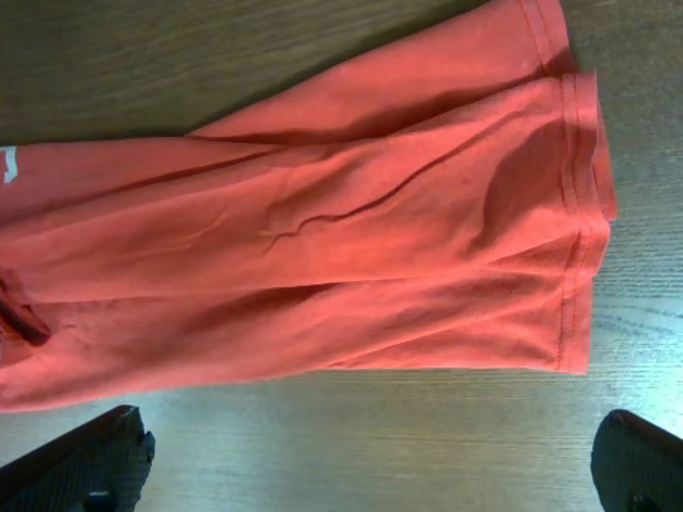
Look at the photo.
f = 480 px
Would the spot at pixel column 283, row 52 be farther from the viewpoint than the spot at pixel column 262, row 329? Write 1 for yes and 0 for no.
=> 0
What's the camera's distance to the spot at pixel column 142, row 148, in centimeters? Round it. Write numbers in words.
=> Thirty centimetres.
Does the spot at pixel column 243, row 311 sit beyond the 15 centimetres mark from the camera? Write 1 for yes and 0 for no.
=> 1
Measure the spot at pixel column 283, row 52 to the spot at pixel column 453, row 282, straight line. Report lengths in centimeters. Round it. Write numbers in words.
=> Sixteen centimetres.
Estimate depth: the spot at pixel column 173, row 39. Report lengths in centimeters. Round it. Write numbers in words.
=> Twenty-eight centimetres.
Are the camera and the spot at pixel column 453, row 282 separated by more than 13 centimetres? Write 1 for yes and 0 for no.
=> 1
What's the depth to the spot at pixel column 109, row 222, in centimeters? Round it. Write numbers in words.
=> Thirty-one centimetres.
